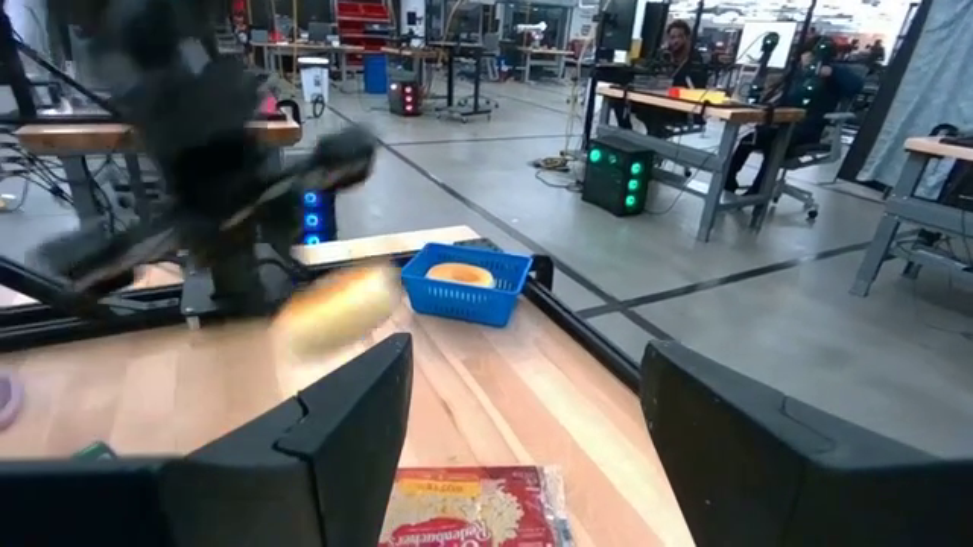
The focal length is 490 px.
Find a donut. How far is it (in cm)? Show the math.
Pixel: (472, 275)
Edges: (430, 269), (493, 278)
Size in the image = √((493 − 430)² + (278 − 269)²) = 64 px
Real size ≈ 9.0 cm
Depth = focal length × real size ÷ size in the image = 490 × 9.0 ÷ 64 = 68.9 cm
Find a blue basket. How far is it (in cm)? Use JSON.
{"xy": [444, 298], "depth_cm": 62.8}
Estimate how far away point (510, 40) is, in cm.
575.7
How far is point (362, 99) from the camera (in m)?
6.455
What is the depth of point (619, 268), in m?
2.804
